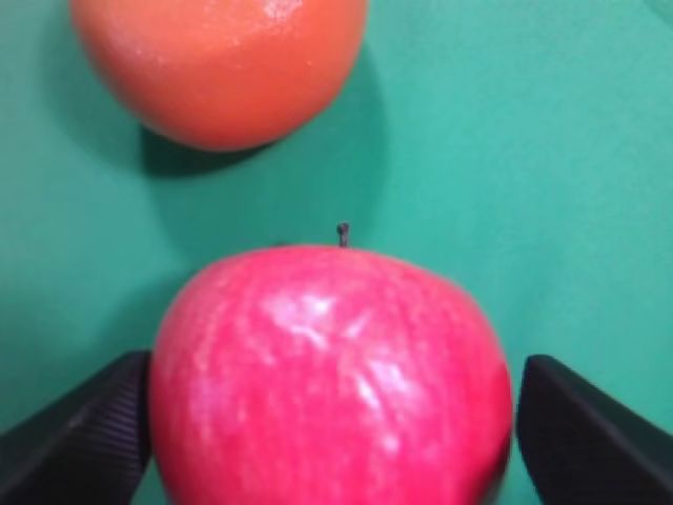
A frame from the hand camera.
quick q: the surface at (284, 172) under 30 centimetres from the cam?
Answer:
yes
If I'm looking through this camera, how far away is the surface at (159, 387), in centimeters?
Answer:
9.5
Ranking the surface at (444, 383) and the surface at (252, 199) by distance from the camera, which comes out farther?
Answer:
surface at (252, 199)
